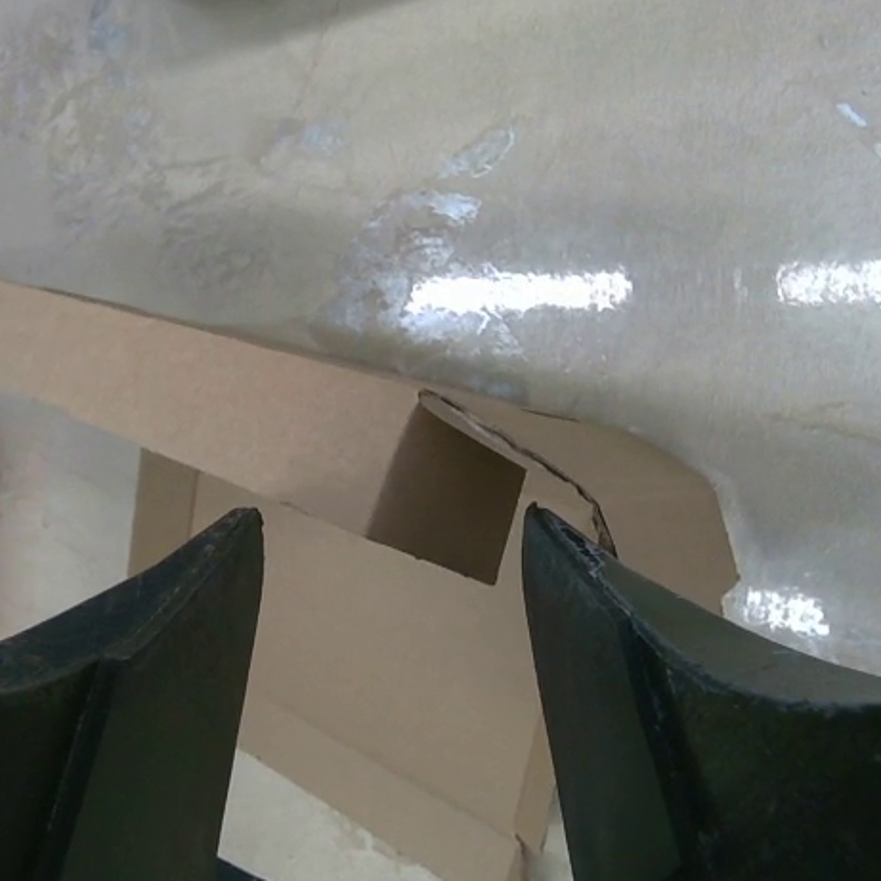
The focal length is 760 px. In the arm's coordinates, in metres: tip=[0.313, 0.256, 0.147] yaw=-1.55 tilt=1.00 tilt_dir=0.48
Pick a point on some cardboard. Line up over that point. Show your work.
Cardboard: pixel (394, 688)
Going straight down, the gripper lands at: (388, 524)
Offset right in the picture ~ -0.089 m
Offset up in the picture ~ -0.090 m
Picture right, in the arm's axes = (cos(yaw), sin(yaw)) = (cos(-1.55), sin(-1.55)) = (0.021, -1.000)
Picture up, in the arm's axes = (-sin(yaw), cos(yaw)) = (1.000, 0.021)
Move = offset right * picture right + offset up * picture up = -0.089 * (0.021, -1.000) + (-0.090) * (1.000, 0.021) = (-0.092, 0.087) m
Goal = tip + move = (0.313, 0.256) + (-0.092, 0.087) = (0.221, 0.343) m
Length of the move = sqrt((-0.092)**2 + 0.087**2) = 0.127 m
Already lined up (within 0.02 m)? 0.127 >= 0.02, so no
